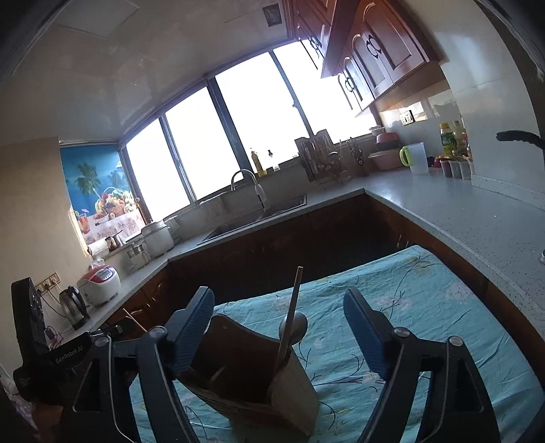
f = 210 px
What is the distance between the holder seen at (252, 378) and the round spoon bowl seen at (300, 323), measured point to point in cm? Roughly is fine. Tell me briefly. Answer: Somewhere around 9 cm.
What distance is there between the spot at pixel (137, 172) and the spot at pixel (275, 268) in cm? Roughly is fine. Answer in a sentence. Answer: I get 202 cm.
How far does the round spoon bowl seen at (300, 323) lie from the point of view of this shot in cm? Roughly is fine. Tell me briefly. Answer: Close to 19 cm.
